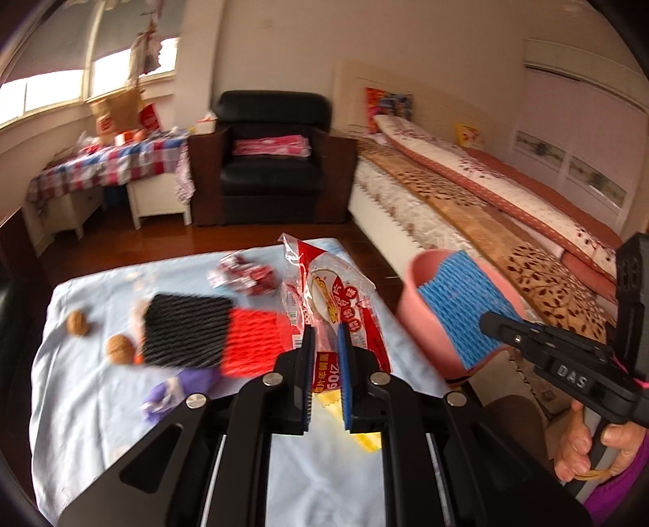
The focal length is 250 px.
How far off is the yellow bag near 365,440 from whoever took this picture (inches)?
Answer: It's 7.1 inches away.
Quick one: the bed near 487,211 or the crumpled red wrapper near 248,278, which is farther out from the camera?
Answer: The bed, by depth.
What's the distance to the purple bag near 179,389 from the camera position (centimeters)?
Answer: Roughly 17.4 centimeters from the viewpoint.
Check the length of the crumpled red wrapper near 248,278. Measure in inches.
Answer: My estimate is 3.2 inches.
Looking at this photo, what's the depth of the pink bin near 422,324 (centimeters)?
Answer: Estimated at 31.6 centimeters.
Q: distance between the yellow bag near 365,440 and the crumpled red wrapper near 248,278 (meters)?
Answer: My estimate is 0.228 meters.
